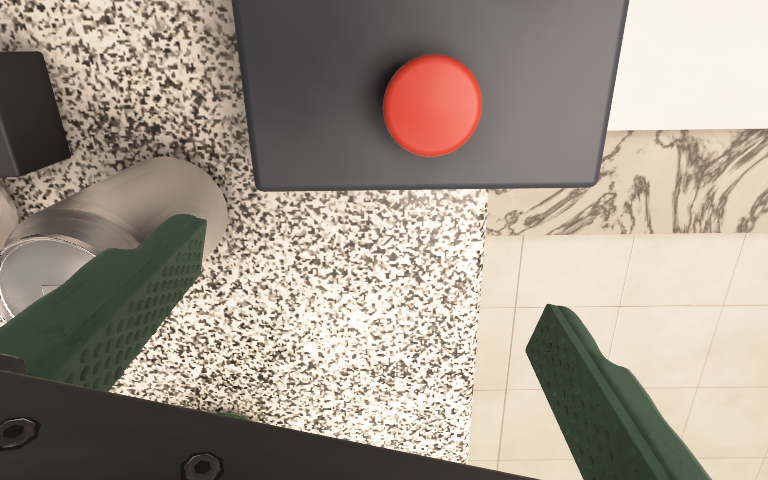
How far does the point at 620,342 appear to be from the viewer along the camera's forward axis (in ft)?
4.579

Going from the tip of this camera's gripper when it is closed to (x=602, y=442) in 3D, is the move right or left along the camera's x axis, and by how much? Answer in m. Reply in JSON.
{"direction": "right", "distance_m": 0.054}

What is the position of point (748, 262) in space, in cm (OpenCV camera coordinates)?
(101.0, 6.2, 129.2)

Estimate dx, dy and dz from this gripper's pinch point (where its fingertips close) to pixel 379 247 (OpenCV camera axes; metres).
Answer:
(0.000, -0.011, 0.154)

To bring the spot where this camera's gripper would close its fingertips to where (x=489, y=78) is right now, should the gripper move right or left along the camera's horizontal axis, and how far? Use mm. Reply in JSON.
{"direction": "right", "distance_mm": 52}

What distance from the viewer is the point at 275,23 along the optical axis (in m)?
0.211

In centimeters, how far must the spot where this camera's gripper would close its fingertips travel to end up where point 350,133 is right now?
10.5

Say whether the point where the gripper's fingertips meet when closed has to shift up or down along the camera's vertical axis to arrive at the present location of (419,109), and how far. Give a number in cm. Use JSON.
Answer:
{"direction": "up", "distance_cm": 7.3}

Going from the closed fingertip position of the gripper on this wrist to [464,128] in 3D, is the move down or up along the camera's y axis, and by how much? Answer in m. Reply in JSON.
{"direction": "up", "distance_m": 0.065}

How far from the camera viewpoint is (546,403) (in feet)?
4.878

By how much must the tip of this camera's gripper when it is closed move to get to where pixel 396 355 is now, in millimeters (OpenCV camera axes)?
(12, 68, 187)

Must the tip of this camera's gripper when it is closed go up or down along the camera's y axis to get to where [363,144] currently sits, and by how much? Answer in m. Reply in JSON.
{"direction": "up", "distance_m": 0.063}

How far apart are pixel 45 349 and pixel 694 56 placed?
130.0 cm

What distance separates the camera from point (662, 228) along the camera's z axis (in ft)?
4.065

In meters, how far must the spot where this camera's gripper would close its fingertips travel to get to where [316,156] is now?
0.106

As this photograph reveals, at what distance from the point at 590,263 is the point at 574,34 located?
1.195 metres

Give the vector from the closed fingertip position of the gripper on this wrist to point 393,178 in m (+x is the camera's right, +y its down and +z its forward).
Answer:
(0.007, -0.047, 0.087)

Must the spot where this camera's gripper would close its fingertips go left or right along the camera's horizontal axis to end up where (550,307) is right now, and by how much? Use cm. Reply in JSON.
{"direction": "right", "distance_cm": 5.7}

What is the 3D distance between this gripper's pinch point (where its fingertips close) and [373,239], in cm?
15.2

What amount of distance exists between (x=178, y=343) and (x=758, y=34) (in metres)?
1.308
